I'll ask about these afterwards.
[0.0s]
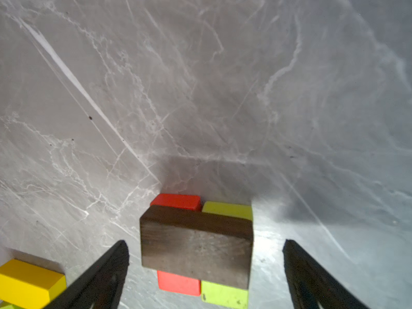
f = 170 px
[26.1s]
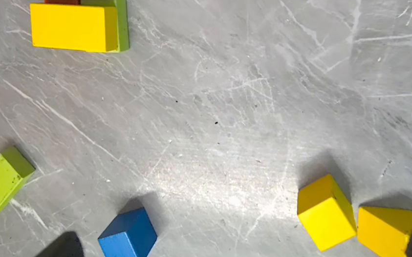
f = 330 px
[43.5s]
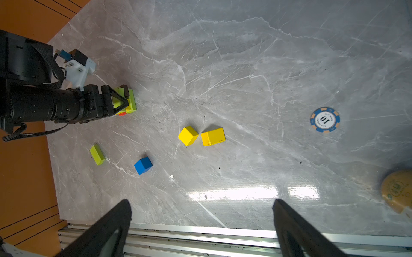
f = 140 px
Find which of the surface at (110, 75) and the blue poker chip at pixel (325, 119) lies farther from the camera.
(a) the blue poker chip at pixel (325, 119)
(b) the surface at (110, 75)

(b)

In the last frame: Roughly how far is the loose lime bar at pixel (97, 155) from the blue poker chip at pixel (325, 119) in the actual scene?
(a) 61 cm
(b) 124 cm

(a)

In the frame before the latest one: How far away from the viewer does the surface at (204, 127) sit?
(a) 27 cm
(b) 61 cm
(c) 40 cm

(a)

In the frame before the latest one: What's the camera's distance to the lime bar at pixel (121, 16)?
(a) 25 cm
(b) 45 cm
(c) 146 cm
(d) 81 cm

(a)

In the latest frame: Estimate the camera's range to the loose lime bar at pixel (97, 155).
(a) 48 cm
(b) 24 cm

(a)

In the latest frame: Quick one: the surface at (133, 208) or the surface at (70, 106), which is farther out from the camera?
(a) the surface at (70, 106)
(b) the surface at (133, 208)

(b)

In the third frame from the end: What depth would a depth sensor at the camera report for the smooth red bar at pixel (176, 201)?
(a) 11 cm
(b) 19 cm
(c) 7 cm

(a)

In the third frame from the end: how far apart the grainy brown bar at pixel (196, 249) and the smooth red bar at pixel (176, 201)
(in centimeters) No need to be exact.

3 cm.

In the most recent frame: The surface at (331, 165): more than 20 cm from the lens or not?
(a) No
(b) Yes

(b)

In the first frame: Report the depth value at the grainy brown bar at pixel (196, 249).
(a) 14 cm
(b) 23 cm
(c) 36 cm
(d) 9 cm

(d)

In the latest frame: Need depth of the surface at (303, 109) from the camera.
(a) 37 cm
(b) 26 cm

(b)

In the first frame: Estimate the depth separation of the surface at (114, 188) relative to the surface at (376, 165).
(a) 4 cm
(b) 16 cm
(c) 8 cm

(a)

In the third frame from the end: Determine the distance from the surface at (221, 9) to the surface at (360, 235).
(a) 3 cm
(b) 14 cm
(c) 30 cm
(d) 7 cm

(b)

